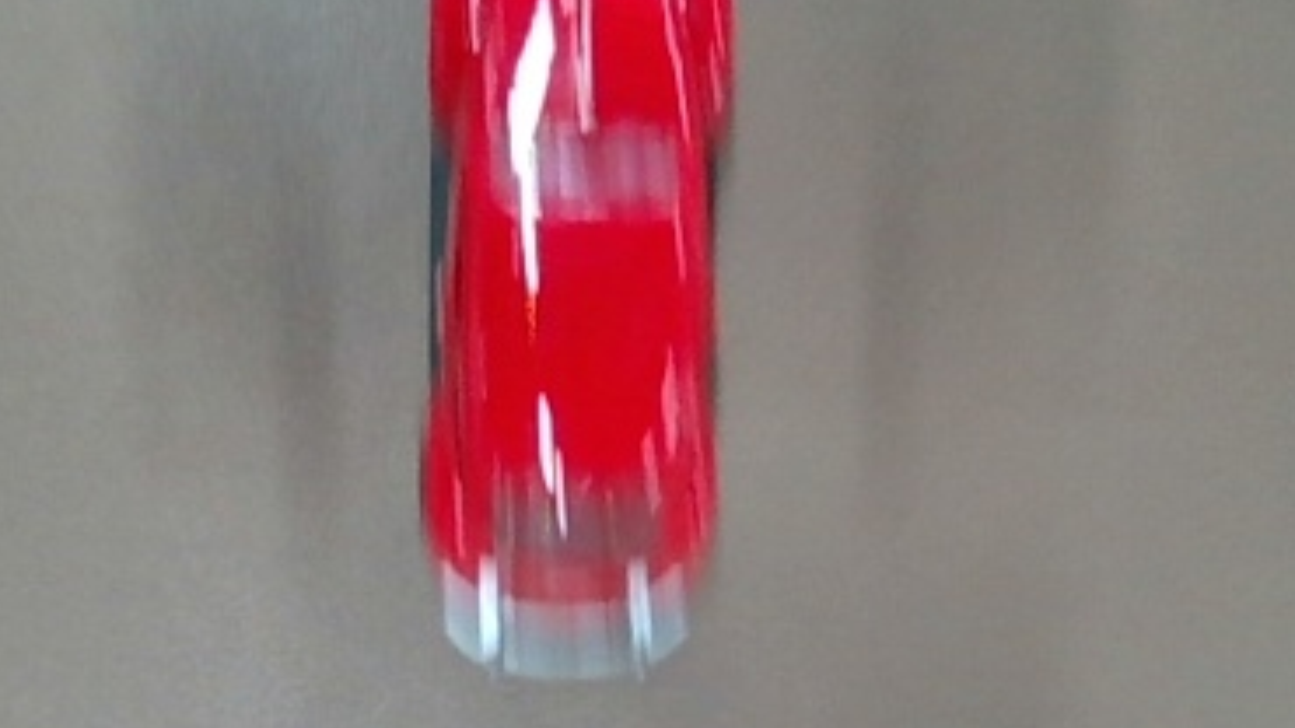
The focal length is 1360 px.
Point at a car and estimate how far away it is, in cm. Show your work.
Location: (582, 1)
Opposite edges: (431, 263), (711, 273)
Size in pixels = √((711 - 431)² + (273 - 263)²) = 280 px
Actual size ≈ 3.9 cm
Depth = focal length · actual size / size in pixels = 1360 · 3.9 / 280 = 18.9 cm
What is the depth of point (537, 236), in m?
0.178
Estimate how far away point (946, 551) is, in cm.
23.1
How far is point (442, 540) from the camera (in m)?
0.202
